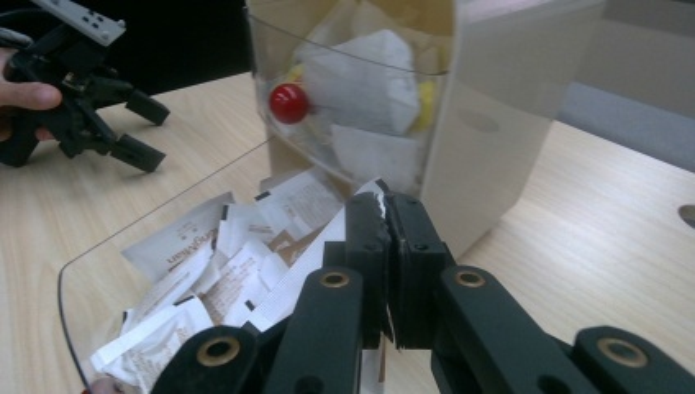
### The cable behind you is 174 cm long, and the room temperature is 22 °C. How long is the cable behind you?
The cable behind you is 174 cm long.

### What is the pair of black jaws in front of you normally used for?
Gripping and picking up objects

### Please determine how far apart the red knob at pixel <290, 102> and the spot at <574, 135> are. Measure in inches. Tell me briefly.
Straight line: 15.9 inches.

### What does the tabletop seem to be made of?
Wood

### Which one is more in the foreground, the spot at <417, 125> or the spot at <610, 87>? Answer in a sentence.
The nearer one is the spot at <417, 125>.

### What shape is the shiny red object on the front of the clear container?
It is round, like a ball.

